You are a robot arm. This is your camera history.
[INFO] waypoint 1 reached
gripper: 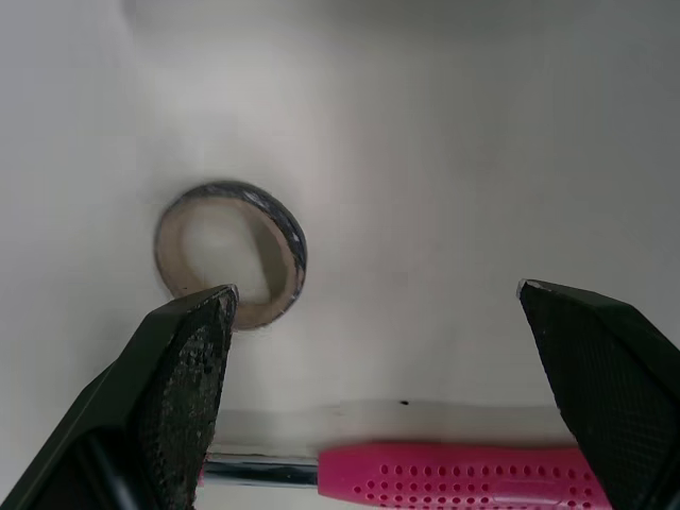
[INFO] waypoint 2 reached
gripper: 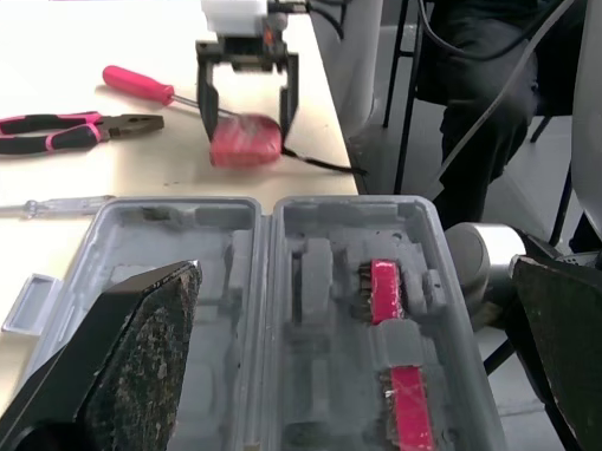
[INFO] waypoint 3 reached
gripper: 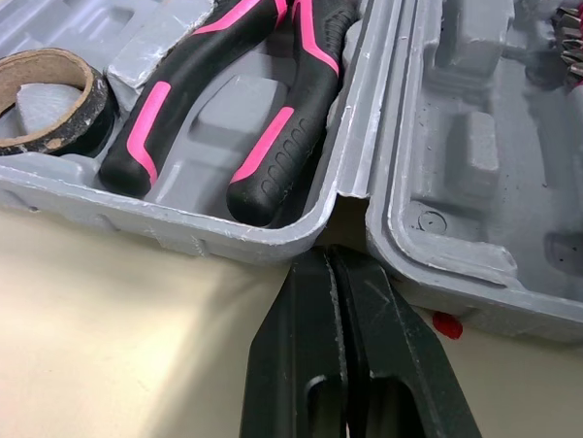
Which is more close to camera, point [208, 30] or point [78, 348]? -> point [78, 348]
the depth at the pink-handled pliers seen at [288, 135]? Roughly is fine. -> 9cm
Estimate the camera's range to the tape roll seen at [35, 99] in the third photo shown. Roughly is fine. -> 11cm
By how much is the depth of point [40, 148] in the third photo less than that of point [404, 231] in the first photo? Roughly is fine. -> 3cm
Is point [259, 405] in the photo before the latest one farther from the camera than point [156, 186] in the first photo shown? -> yes
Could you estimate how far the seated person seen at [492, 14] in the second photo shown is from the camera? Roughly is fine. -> 102cm
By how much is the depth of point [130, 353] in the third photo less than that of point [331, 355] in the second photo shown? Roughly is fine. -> 18cm
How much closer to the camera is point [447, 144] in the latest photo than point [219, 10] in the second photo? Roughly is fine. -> 20cm
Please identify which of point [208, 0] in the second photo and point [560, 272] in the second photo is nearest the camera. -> point [560, 272] in the second photo
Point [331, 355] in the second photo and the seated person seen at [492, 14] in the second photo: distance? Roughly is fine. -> 102cm
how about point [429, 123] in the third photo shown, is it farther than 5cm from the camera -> yes
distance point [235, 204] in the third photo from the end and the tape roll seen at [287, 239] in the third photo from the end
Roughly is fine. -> 2cm
